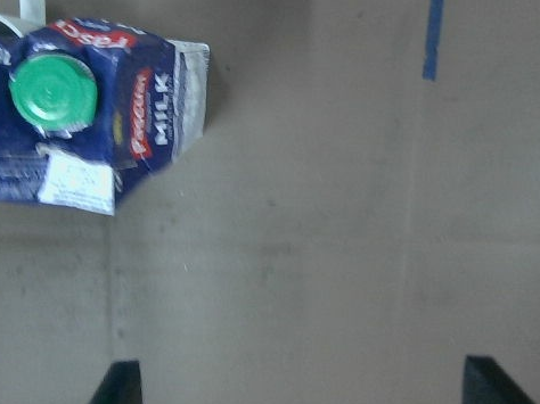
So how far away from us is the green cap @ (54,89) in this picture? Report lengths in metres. Roughly 0.196m from the viewpoint.
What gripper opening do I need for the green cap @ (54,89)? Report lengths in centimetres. My estimate is 3.1cm.
